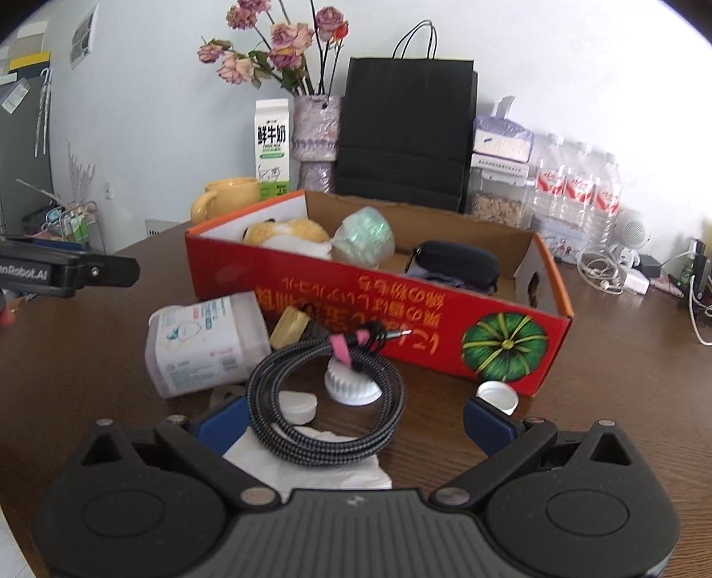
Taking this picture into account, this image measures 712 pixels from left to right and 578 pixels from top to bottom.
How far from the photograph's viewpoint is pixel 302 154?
0.62 meters

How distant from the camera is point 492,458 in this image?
6.8 cm

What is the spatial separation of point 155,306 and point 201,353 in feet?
0.55

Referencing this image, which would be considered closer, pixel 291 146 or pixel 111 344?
pixel 111 344

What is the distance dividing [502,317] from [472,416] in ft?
0.33

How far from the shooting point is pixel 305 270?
0.24 m

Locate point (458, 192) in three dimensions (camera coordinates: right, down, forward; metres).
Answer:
(0.181, -0.231, 0.544)

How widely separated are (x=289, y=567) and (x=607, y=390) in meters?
0.30

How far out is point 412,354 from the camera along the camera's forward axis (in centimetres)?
24.0

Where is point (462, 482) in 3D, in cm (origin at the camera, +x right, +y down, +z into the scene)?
(2.2, 3.4, 6.1)

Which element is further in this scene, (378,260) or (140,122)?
(140,122)

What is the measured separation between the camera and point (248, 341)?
19.5 cm

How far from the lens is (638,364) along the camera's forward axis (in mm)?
256

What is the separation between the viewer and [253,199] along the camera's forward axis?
0.50 metres

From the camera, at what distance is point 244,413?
0.384ft

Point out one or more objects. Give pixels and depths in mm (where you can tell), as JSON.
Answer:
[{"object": "red cardboard box", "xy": [426, 325], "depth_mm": 221}, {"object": "bottle cap", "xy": [498, 396]}, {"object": "white tissue", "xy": [326, 478], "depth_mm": 151}, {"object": "white ribbed cap", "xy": [351, 387], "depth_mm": 204}, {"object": "coiled braided cable", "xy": [325, 400]}]

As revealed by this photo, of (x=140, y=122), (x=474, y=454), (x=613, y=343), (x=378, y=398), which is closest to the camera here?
(x=474, y=454)

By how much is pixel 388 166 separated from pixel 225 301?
0.48 meters
